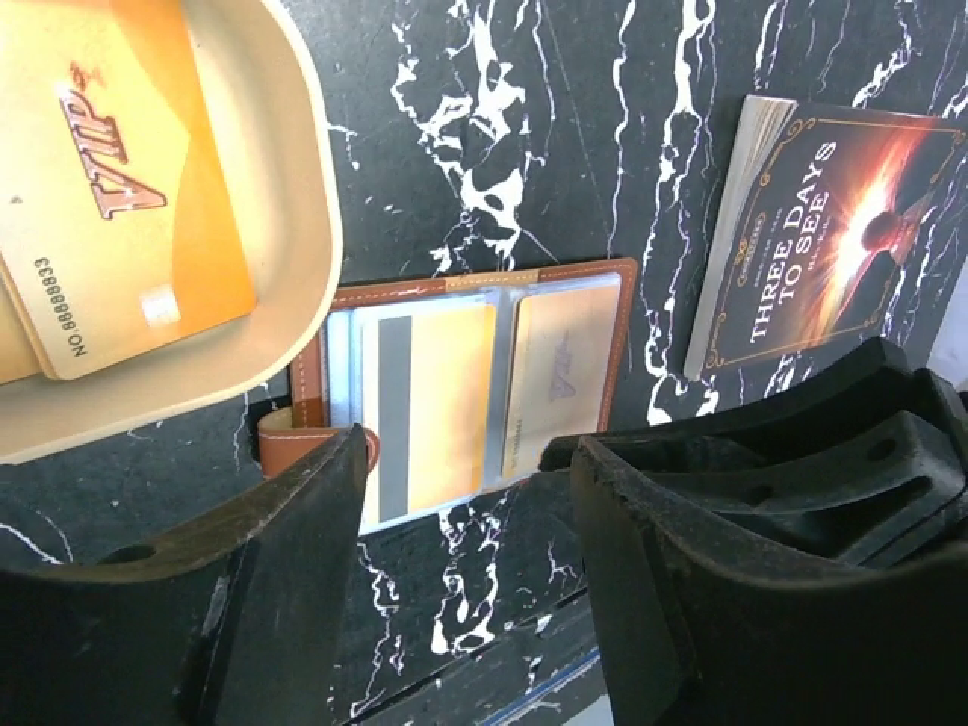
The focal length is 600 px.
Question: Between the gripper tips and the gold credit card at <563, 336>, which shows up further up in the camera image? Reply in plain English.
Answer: In the camera image, the gold credit card at <563, 336> appears further up.

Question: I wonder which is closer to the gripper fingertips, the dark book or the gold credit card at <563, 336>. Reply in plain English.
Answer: Closest is the gold credit card.

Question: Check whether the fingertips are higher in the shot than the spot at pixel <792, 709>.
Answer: Yes.

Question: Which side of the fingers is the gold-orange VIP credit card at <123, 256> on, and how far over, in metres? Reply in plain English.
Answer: Looks like 0.084 meters to the left.

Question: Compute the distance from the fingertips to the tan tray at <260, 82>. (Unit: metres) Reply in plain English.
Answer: Roughly 0.103 meters.

